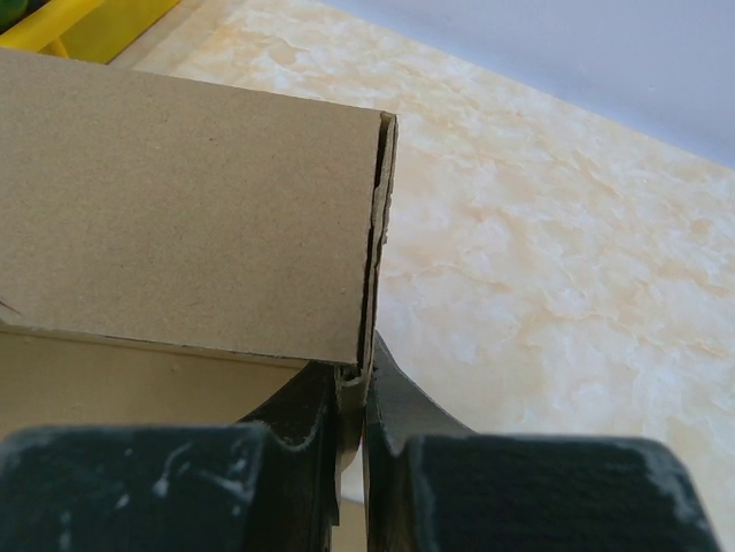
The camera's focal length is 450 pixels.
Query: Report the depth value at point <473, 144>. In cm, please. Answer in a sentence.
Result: Seen from the camera, point <473, 144> lies at a depth of 35.0 cm.
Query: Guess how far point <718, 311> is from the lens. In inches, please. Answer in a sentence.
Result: From the viewpoint of this photo, point <718, 311> is 12.1 in away.
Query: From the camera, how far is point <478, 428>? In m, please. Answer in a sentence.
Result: Along the camera's viewing axis, point <478, 428> is 0.249 m out.
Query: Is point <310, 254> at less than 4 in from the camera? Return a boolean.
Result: true
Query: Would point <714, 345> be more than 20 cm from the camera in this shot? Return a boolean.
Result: true
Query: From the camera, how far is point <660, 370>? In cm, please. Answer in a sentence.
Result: The distance from the camera to point <660, 370> is 28.1 cm.
